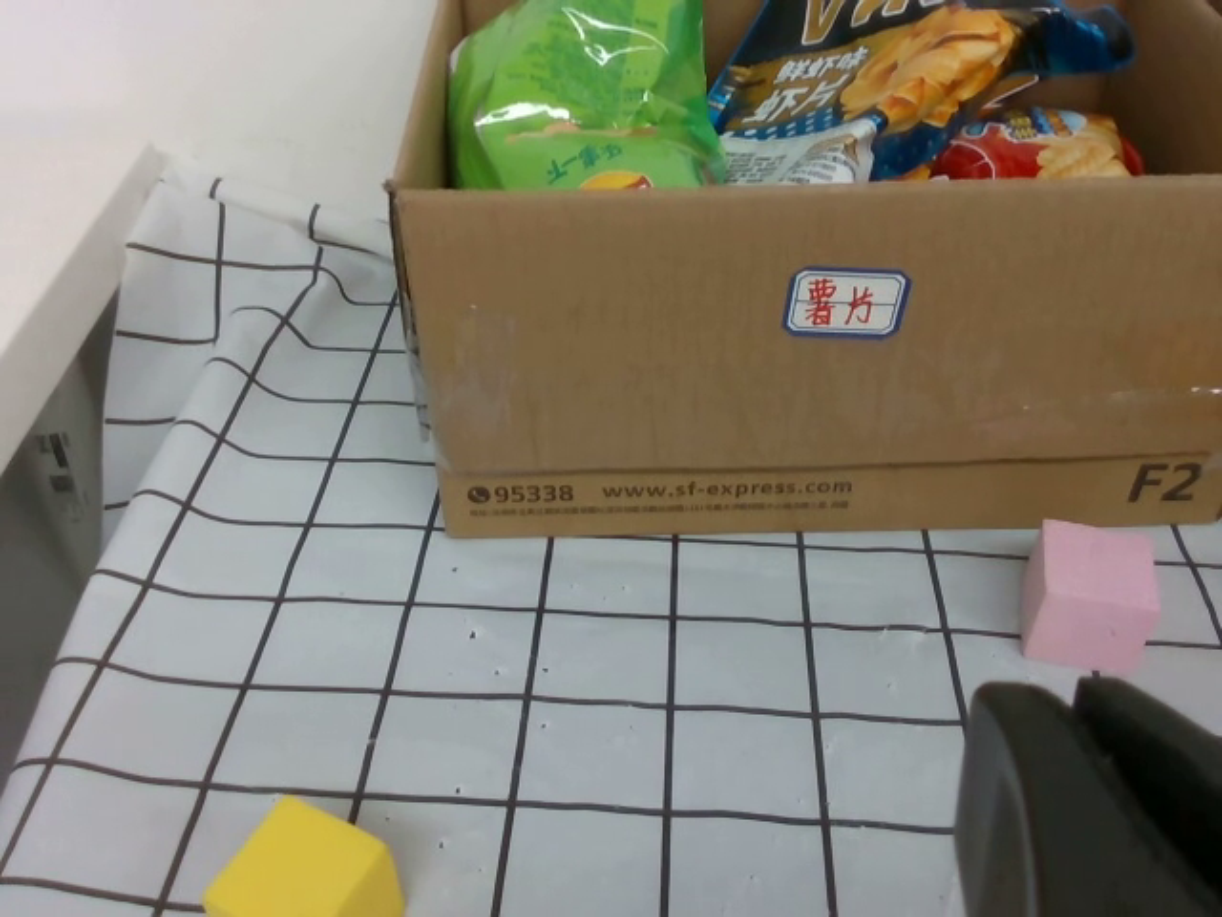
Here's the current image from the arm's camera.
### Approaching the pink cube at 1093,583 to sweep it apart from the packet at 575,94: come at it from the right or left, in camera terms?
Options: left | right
left

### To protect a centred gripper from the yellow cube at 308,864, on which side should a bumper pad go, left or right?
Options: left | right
left

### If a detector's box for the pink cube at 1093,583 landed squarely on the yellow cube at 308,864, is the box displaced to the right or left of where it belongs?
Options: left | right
left

